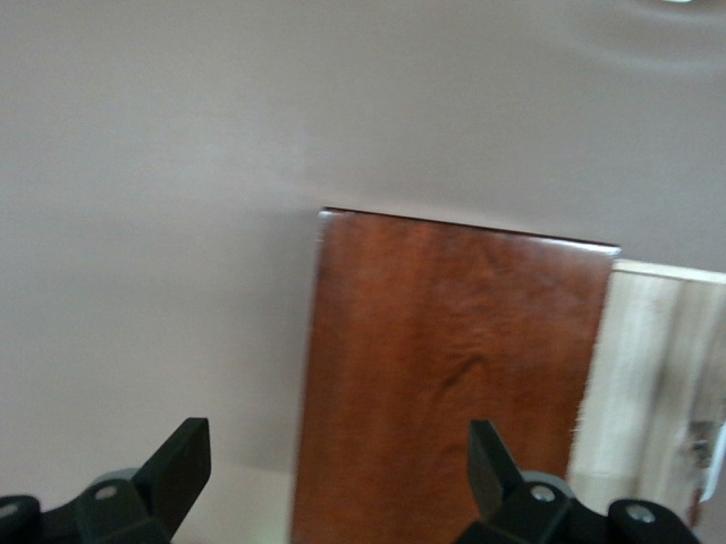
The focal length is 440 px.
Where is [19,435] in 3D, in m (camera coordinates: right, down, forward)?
(-0.559, 0.256, 0.703)

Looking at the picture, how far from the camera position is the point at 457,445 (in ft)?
1.345

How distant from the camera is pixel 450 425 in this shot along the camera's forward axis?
0.408 metres

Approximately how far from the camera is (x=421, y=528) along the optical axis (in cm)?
42.6

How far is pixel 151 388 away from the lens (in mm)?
669

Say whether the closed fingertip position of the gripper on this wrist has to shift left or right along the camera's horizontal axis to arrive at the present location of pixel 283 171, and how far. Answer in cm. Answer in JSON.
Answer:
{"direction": "left", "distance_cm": 10.4}

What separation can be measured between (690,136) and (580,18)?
202 mm

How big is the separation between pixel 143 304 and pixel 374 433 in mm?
427

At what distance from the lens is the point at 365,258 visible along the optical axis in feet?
1.297

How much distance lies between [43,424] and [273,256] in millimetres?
474

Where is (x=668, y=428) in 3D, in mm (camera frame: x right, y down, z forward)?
(316, 159, 455)

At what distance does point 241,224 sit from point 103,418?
384 millimetres

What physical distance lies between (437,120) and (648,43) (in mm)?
271

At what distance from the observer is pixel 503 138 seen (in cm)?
56.9

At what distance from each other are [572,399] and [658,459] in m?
0.165

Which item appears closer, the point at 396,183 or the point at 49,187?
the point at 396,183

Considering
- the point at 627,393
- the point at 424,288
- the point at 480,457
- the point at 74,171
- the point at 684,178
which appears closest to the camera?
the point at 480,457

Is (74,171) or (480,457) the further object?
(74,171)

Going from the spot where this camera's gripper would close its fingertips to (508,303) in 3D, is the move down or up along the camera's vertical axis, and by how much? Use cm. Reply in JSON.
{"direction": "up", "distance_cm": 3.9}

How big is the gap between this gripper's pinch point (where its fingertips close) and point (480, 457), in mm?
55

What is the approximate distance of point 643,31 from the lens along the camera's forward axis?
0.537 m

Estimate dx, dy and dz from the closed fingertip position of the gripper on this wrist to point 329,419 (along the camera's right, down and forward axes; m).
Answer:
(-0.025, 0.075, 0.257)

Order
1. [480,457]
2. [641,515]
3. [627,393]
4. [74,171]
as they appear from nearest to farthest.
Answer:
[641,515]
[480,457]
[627,393]
[74,171]

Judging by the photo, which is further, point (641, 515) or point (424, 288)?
point (424, 288)

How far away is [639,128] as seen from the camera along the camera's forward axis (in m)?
0.552

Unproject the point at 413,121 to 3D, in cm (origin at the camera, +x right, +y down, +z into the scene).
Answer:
(6.2, -20.4, 57.7)

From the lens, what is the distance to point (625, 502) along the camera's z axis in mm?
105
